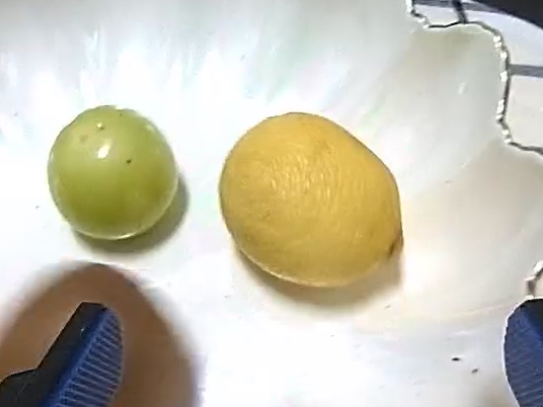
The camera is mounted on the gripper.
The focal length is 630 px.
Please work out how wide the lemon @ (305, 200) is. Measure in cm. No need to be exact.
6cm
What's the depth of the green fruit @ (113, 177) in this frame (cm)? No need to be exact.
21cm
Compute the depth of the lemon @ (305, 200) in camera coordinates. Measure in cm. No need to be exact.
19cm
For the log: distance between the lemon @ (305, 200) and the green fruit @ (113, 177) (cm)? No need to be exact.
7cm
